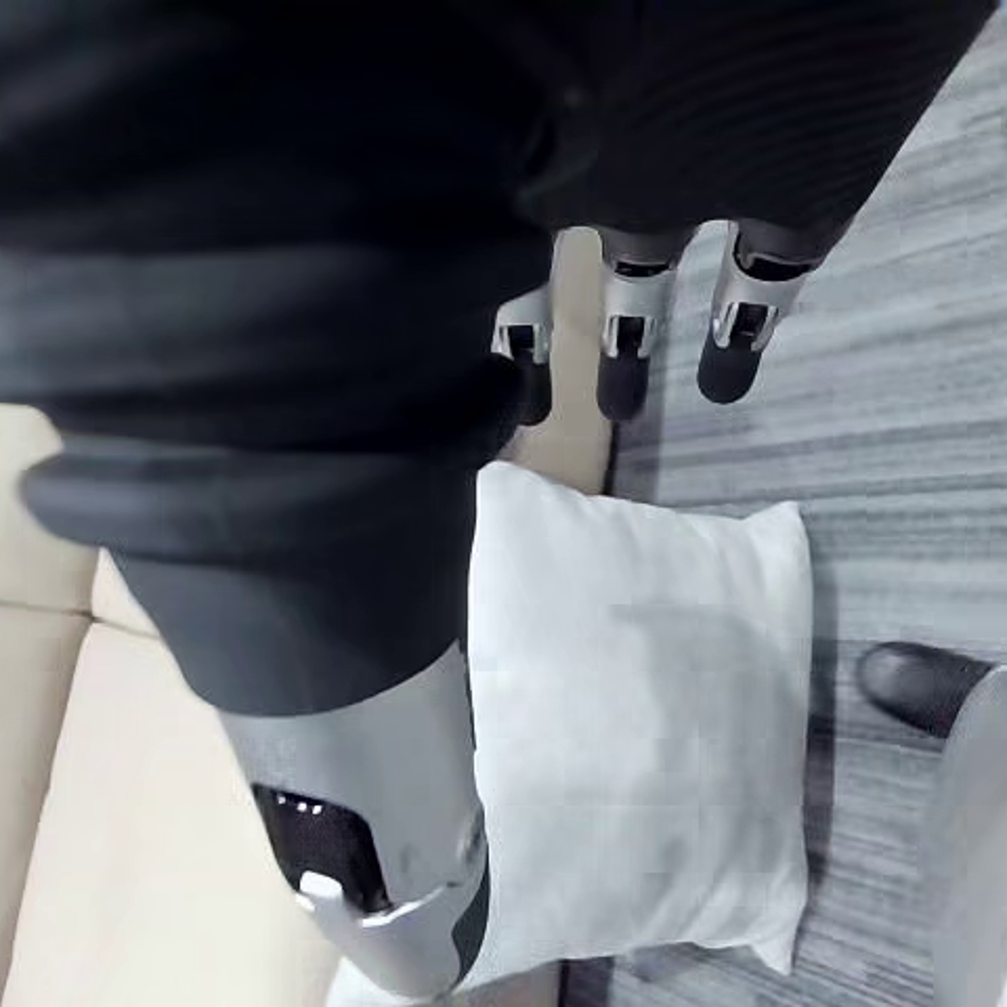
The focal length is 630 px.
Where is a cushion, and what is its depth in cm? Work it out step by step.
Pixel: (640, 655)
Edges: (639, 506), (639, 947)
Span in the image = 947 - 506 = 441 px
True span ~ 34.6 cm
Depth = focal length * true span / span in the image = 630 * 34.6 / 441 = 49.4 cm
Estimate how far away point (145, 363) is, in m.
0.046
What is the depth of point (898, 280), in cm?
63.6
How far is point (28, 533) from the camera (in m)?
0.826
